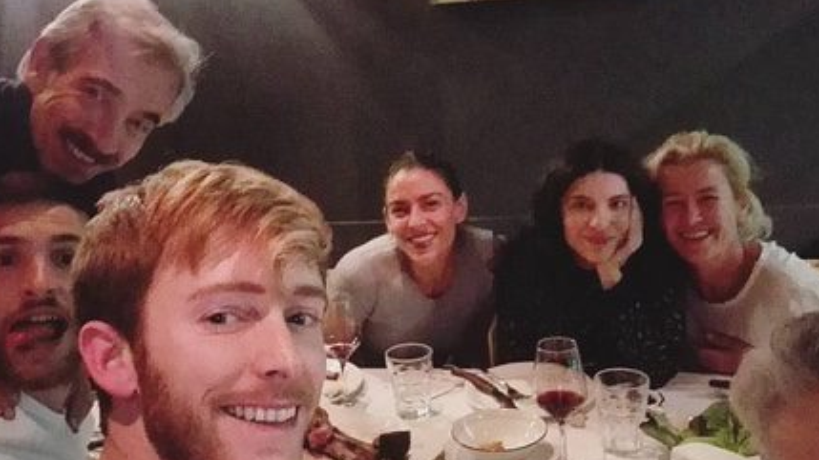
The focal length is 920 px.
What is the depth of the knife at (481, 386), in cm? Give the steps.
Opposite edges: (450, 365), (516, 407)
True size parallel to the image plane: about 15.4 cm
Apparent size = sqrt((516 - 450)^2 + (407 - 365)^2) = 78 px
Distance = focal length * true size / apparent size = 920 * 15.4 / 78 = 181.6 cm
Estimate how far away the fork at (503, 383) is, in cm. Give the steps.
Opposite edges: (474, 369), (529, 398)
True size parallel to the image plane: about 12.1 cm
Apparent size = sqrt((529 - 474)^2 + (398 - 369)^2) = 62 px
Distance = focal length * true size / apparent size = 920 * 12.1 / 62 = 179.5 cm
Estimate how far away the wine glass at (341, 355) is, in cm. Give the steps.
Opposite edges: (344, 299), (343, 401)
True size parallel to the image plane: about 20.8 cm
Apparent size = sqrt((344 - 343)^2 + (401 - 299)^2) = 102 px
Distance = focal length * true size / apparent size = 920 * 20.8 / 102 = 187.6 cm
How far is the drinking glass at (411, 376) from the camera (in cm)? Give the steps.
Opposite edges: (408, 342), (411, 420)
True size parallel to the image plane: about 14.8 cm
Apparent size = sqrt((411 - 408)^2 + (420 - 342)^2) = 78 px
Distance = focal length * true size / apparent size = 920 * 14.8 / 78 = 174.6 cm
